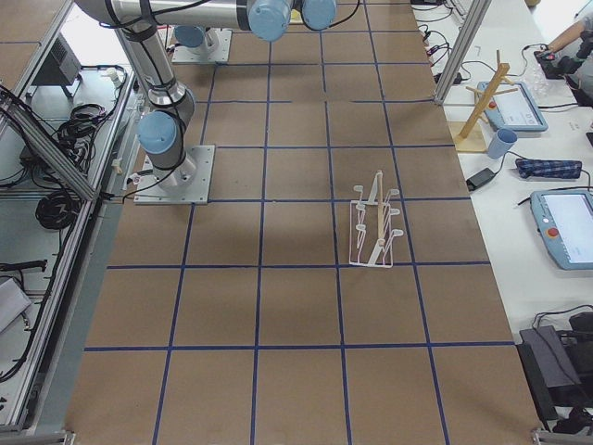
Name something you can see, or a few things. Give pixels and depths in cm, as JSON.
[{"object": "wooden stand base", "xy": [470, 134], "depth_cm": 139.5}, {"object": "white wire cup rack", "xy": [369, 236], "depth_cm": 110.5}, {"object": "blue plaid pencil case", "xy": [526, 167], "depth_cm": 130.4}, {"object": "aluminium frame post", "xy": [473, 21], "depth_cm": 110.9}, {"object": "blue cup on desk", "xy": [504, 138], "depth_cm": 131.0}, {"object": "black power adapter", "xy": [487, 174], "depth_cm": 130.1}]
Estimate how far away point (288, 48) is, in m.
1.589
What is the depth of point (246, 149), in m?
1.298
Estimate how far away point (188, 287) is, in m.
1.029
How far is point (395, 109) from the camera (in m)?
1.395
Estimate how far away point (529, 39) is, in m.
1.751
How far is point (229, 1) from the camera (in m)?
0.659
